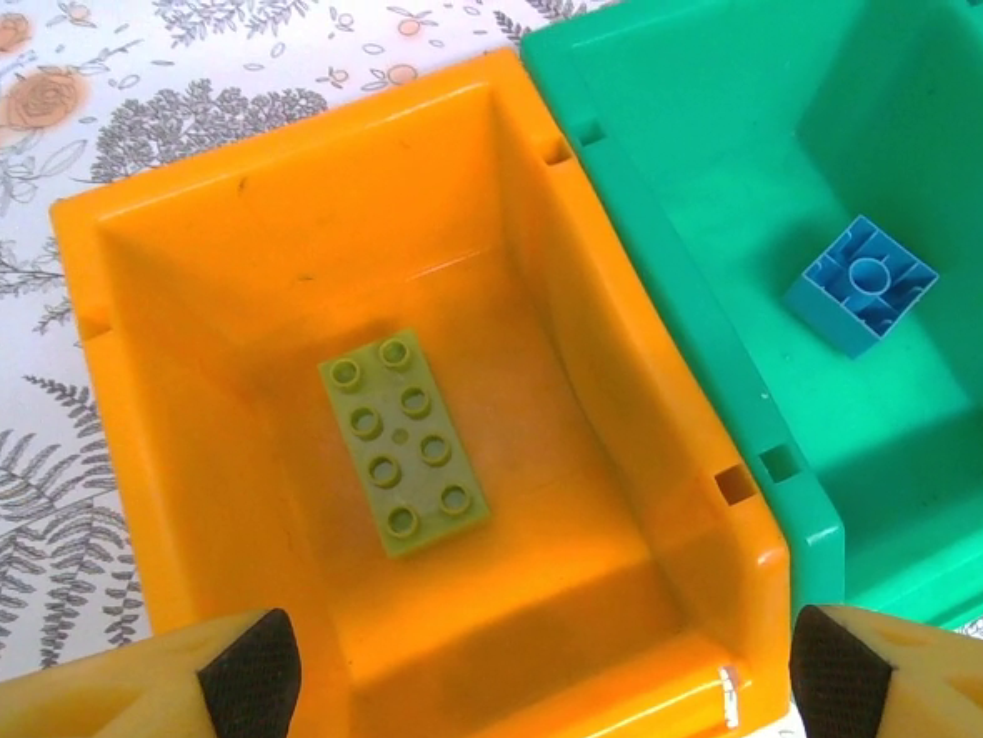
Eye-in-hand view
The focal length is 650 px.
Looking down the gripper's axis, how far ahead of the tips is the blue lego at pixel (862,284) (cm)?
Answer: 13.7 cm
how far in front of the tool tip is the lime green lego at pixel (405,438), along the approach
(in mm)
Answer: 99 mm
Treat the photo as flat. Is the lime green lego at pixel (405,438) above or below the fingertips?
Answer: above
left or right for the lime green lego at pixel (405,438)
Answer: left
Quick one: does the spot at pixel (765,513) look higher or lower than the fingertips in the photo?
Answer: higher
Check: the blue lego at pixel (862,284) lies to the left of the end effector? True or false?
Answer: false
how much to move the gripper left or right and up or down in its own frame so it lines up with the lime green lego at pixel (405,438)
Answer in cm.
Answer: left 3.9 cm / down 2.2 cm
